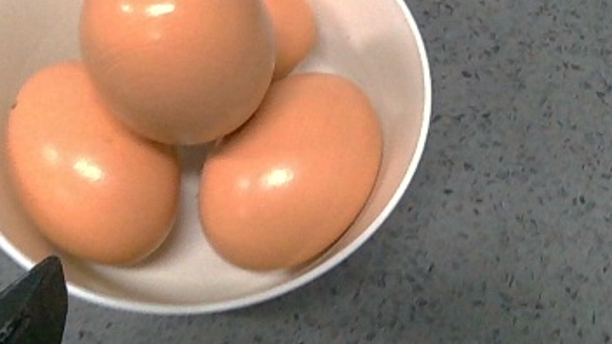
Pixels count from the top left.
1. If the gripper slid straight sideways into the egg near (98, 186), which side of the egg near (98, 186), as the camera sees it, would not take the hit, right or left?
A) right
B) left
B
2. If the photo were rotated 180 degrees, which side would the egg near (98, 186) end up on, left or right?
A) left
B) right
B
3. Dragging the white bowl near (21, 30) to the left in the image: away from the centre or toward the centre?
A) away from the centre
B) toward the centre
A
